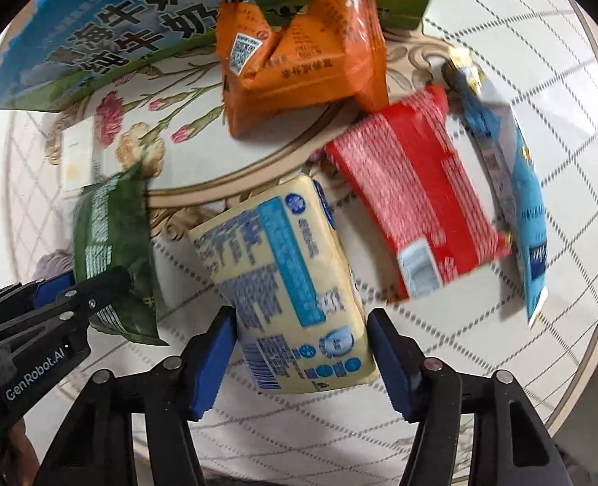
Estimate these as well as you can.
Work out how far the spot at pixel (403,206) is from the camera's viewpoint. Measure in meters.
I'd say 0.123 m.
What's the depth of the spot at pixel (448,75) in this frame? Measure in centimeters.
Approximately 11.0 cm.
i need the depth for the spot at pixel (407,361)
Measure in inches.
I'd estimate 2.9 in.
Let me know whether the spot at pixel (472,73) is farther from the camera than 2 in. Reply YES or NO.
YES
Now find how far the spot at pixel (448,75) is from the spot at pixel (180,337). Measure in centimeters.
Best guess: 24.8 cm.
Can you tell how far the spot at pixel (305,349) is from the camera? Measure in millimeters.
I'd estimate 98 mm.
